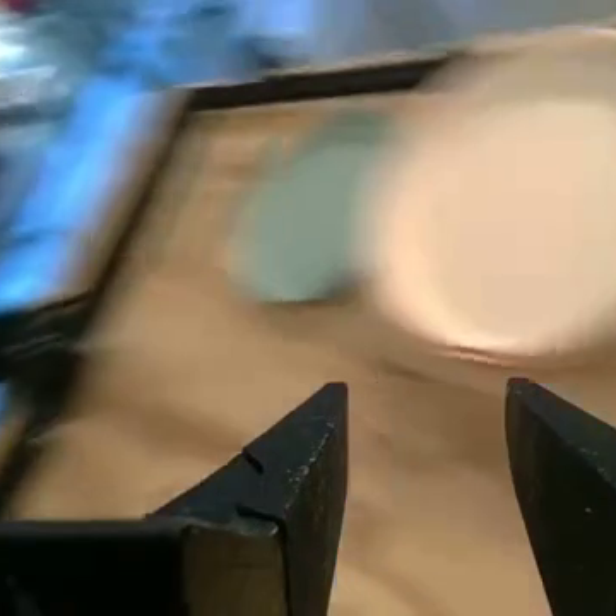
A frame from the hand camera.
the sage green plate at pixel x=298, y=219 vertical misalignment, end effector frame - 4.4 centimeters down
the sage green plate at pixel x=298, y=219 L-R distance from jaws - 8.1 centimeters to the left
